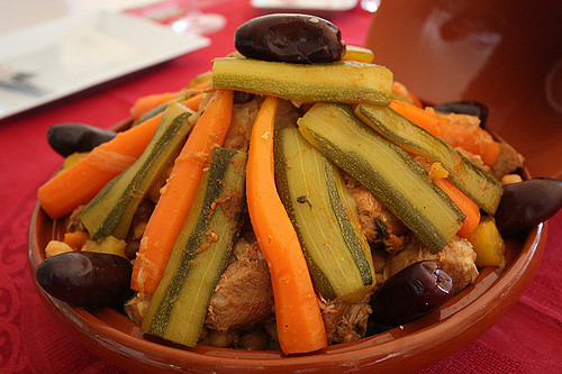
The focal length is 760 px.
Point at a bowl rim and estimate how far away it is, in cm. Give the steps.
Location: (325, 358)
Opposite edges: (73, 331), (523, 291)
Size in pixels = sqrt((523 - 73)^2 + (331 - 291)^2) = 452 px
Actual size ≈ 19.0 cm
Depth = focal length * actual size / size in pixels = 760 * 19.0 / 452 = 31.9 cm
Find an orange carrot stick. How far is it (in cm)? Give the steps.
Location: (280, 245)
Opposite edges: (264, 101), (305, 350)
Size in pixels = sqrt((305 - 264)^2 + (350 - 101)^2) = 252 px
Actual size ≈ 11.0 cm
Depth = focal length * actual size / size in pixels = 760 * 11.0 / 252 = 33.2 cm
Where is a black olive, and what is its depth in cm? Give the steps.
Location: (290, 39)
Opposite edges: (234, 36), (344, 43)
Size in pixels = sqrt((344 - 234)^2 + (43 - 36)^2) = 110 px
Actual size ≈ 5.3 cm
Depth = focal length * actual size / size in pixels = 760 * 5.3 / 110 = 36.6 cm
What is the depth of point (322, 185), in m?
0.349
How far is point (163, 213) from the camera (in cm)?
35.5
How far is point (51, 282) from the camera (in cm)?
32.8
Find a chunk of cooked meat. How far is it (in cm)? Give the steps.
Location: (242, 291)
Opposite edges: (226, 330), (256, 242)
Size in pixels = sqrt((256 - 226)^2 + (330 - 242)^2) = 93 px
Actual size ≈ 4.2 cm
Depth = focal length * actual size / size in pixels = 760 * 4.2 / 93 = 34.3 cm
